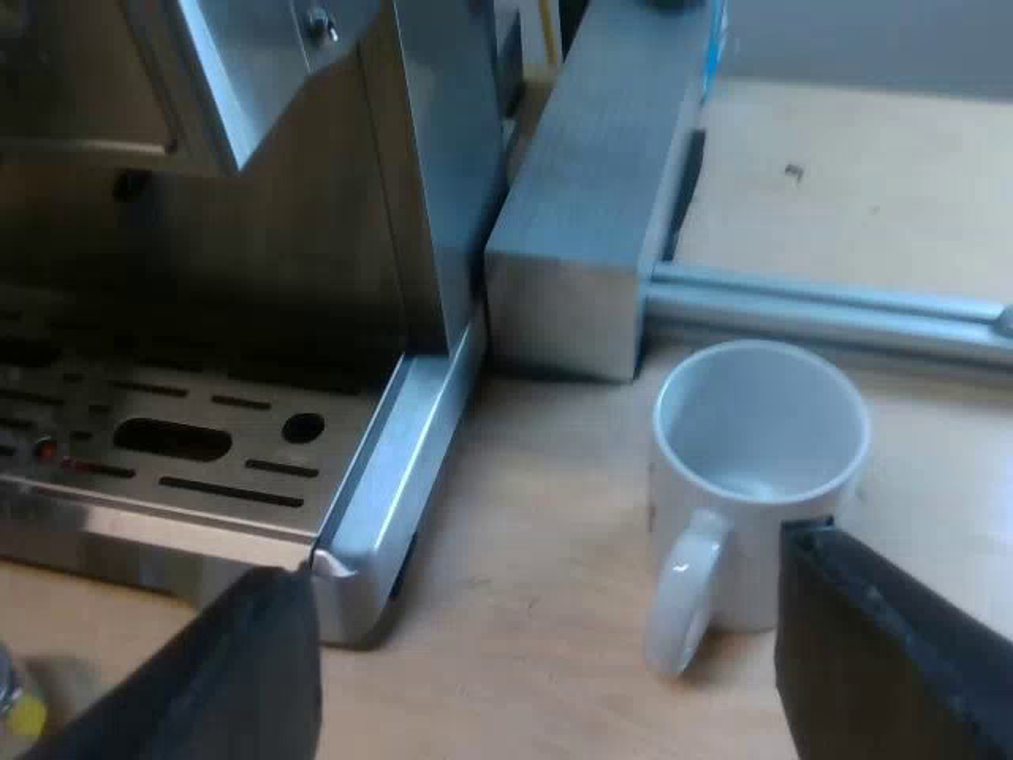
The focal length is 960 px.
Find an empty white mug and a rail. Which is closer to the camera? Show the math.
Empty white mug: at (760, 459), depth: about 43.3 cm
Rail: at (823, 309), depth: about 50.1 cm
Compare the depths: 43.3 < 50.1
Closer: empty white mug
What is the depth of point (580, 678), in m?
0.408
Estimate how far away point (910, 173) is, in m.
0.614
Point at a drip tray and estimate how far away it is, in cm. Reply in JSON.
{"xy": [174, 452], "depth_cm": 43.7}
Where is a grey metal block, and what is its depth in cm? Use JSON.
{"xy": [594, 206], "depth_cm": 48.8}
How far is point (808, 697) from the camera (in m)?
0.107
